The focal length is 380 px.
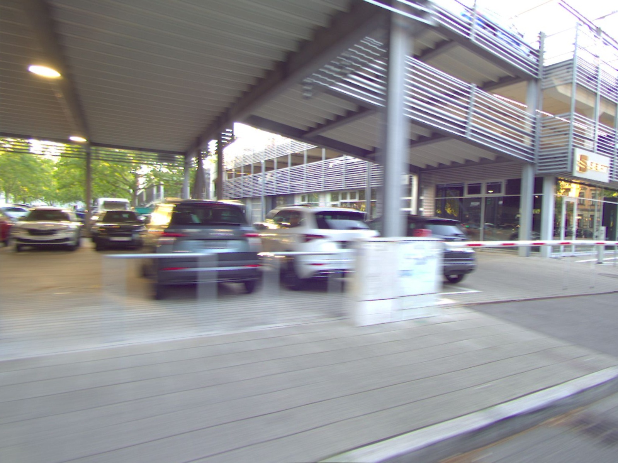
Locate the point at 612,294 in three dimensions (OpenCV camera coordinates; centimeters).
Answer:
(648, 130, 770)

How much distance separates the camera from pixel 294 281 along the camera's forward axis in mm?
6850

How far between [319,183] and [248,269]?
906 inches

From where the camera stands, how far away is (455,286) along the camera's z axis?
7.84 metres

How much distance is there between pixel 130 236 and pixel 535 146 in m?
16.0

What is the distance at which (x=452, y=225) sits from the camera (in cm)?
803

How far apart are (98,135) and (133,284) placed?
17.1m

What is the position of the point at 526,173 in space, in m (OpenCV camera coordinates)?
(8.76, -2.26, 14.80)

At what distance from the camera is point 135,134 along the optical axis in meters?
20.7

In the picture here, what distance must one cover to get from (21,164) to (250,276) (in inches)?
1594

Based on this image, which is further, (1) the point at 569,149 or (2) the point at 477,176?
(2) the point at 477,176

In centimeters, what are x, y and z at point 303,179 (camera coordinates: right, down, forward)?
(-40, -390, 2992)

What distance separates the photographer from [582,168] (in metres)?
14.2

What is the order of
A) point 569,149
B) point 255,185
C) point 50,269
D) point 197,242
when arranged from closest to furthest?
point 197,242
point 50,269
point 569,149
point 255,185

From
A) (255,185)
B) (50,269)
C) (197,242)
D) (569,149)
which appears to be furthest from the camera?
(255,185)

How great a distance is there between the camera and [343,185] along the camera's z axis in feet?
84.1

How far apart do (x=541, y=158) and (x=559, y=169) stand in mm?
993

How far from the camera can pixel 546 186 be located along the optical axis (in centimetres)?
1471

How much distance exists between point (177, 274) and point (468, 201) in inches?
1429

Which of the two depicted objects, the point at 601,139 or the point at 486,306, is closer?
the point at 486,306

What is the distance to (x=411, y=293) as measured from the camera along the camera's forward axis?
17.3 ft

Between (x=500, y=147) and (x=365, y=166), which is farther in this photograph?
(x=365, y=166)

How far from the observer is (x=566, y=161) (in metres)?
13.7
